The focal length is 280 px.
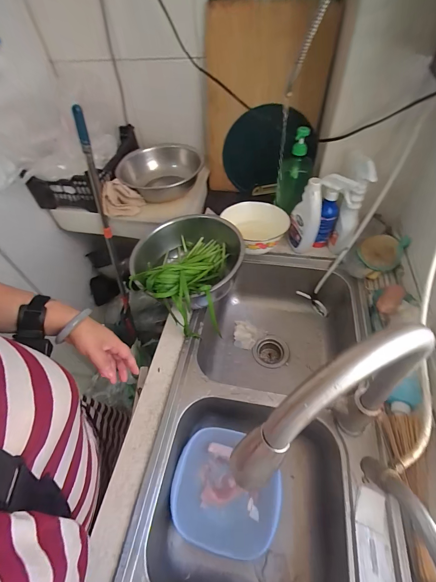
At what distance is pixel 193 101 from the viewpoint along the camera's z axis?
3.388 ft

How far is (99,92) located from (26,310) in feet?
3.579

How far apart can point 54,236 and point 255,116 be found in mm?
809

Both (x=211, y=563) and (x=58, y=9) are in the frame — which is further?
(x=58, y=9)

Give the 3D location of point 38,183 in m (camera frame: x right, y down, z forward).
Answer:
(-0.569, -0.338, 0.870)

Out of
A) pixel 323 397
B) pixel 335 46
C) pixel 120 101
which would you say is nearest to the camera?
pixel 323 397

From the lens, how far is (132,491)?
0.492 metres

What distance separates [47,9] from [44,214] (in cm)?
63.6

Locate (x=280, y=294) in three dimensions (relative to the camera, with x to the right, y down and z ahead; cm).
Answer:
(20.3, 1.0, 89.3)

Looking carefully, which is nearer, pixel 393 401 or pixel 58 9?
pixel 393 401

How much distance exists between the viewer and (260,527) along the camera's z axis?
0.520 meters

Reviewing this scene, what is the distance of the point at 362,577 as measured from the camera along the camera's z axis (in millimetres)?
407

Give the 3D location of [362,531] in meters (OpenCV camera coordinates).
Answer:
(0.232, 0.385, 0.441)

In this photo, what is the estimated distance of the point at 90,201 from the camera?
2.902 feet

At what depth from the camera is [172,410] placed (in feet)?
1.887

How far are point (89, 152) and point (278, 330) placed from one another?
77.3 cm

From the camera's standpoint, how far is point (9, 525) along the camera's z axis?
240 millimetres

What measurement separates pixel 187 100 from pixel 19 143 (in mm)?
600

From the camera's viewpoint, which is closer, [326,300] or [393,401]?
[393,401]

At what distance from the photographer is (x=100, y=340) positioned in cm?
46.6

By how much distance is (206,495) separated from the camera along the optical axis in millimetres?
587

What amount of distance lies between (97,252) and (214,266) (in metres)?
0.652

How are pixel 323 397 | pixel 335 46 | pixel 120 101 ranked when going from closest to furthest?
1. pixel 323 397
2. pixel 335 46
3. pixel 120 101
